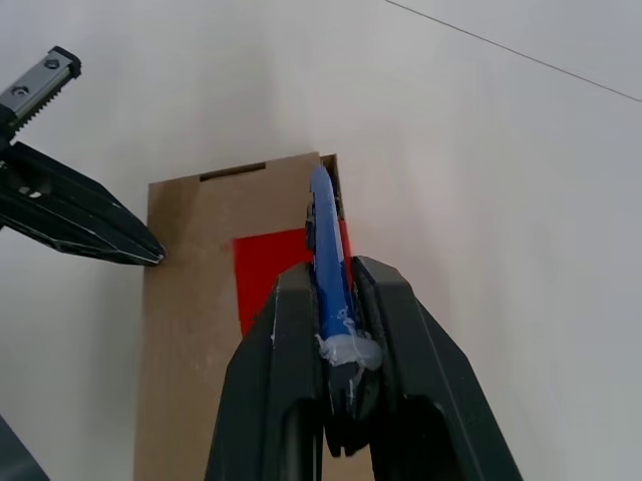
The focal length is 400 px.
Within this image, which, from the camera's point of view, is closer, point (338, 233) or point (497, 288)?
point (338, 233)

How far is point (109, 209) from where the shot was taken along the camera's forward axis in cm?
17.0

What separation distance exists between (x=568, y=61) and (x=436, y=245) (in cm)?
16.7

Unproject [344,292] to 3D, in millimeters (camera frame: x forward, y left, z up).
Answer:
(76, -6, -10)

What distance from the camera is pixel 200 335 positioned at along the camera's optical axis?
0.533ft

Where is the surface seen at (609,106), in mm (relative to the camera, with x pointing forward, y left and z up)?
(250, -188, 85)

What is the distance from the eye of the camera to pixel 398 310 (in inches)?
2.73

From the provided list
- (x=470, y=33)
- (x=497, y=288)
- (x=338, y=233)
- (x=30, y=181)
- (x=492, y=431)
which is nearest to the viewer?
(x=492, y=431)

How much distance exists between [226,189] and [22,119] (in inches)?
3.32

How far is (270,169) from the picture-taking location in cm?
18.5

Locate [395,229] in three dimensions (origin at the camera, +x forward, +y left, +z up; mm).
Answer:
(235, -48, 6)

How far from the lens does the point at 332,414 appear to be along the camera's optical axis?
0.196ft

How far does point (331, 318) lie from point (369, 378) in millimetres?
13

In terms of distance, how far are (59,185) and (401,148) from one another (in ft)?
0.624

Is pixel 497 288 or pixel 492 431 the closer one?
pixel 492 431

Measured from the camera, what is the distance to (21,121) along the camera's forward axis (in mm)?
157

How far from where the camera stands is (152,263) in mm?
174

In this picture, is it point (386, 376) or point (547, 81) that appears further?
point (547, 81)

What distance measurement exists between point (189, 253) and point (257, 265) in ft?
0.112

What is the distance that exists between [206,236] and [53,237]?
0.060 metres

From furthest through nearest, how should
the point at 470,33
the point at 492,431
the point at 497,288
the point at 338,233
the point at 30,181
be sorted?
the point at 470,33
the point at 497,288
the point at 30,181
the point at 338,233
the point at 492,431

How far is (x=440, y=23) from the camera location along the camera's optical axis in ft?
0.969

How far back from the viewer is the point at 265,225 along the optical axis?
0.173 metres
